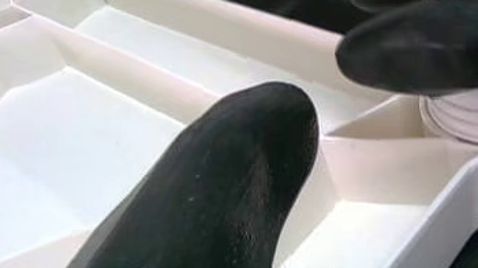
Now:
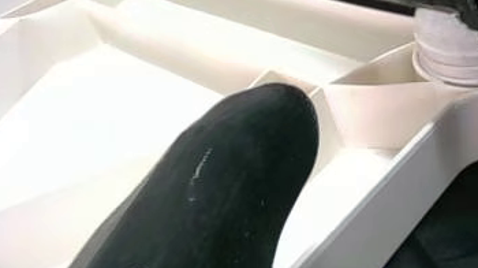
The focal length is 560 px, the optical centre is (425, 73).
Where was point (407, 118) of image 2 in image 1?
[415, 174]
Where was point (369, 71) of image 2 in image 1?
[370, 122]
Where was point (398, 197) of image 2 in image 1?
out of view
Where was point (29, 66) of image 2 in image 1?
out of view
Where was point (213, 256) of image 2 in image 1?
on the gripper
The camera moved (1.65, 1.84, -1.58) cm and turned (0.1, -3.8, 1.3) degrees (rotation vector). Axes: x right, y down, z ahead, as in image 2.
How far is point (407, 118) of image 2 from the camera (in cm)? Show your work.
In image 1: (415, 174)
Lens distortion: small
Without the rotation = (415, 174) rotated by (-0.1, 3.8, -1.3) degrees = (454, 175)
Parallax in y = 175 - 118 = 57 px
Pixels from centre = 175 - 73 = 102 px
Depth = (focal length * move down - pixels from centre * move ahead) / parallax = (560 * 1.84 - 102 * (-1.58)) / 57 = (1030.4 - (-161.16)) / 57 = 1191.56 / 57 = 20.9 cm
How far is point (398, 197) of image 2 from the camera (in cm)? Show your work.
In image 1: out of view, so can't triangulate
Estimated depth: about 18.0 cm
